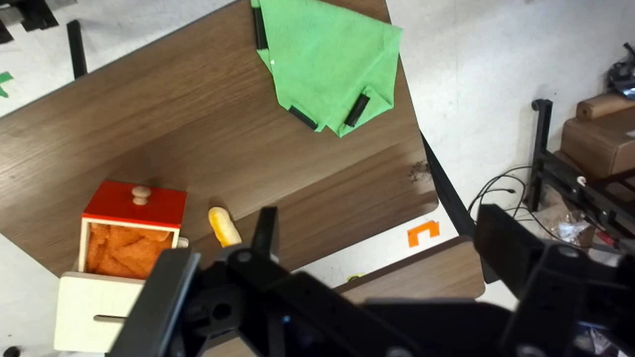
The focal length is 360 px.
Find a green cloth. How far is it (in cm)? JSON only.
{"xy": [332, 59], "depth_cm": 46.2}
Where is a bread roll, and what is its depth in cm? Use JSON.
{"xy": [225, 228], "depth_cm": 56.7}
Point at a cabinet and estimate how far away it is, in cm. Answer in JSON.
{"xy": [94, 299], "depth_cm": 48.4}
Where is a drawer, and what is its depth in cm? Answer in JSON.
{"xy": [134, 211], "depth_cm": 46.9}
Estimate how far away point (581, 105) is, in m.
1.49
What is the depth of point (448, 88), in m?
1.35
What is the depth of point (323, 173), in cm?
57.4
